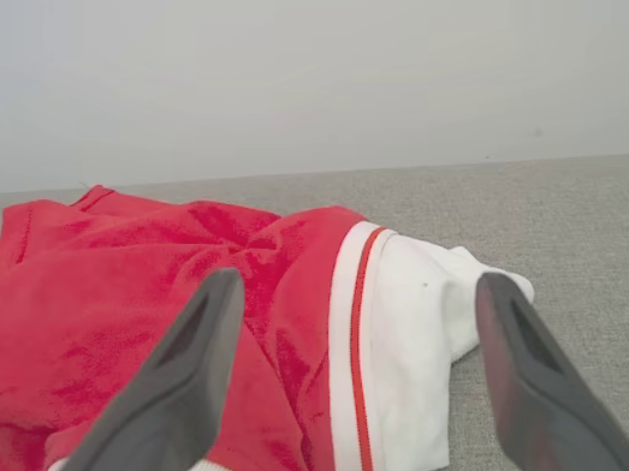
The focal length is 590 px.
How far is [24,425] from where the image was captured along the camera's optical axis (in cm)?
20.5

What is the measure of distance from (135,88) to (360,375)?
0.486 m

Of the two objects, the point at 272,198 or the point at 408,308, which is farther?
the point at 272,198

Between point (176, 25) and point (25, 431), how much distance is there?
1.532 ft

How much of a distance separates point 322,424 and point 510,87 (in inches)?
18.77

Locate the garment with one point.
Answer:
[95, 315]

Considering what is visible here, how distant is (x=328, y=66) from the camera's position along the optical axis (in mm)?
594

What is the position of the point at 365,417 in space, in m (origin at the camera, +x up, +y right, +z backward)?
(-0.066, 0.018, -0.214)

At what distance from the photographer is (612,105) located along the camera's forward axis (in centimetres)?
58.9

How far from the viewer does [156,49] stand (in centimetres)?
59.8

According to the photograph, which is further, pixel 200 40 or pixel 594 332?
pixel 200 40

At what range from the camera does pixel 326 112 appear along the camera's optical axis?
2.017 ft

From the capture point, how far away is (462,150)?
24.43 inches

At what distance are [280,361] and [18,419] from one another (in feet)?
0.299

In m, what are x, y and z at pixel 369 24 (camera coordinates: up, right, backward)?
(0.205, 0.054, -0.572)

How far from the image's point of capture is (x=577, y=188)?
1.315 ft

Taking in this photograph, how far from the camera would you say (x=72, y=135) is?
0.645m

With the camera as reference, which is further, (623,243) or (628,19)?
(628,19)
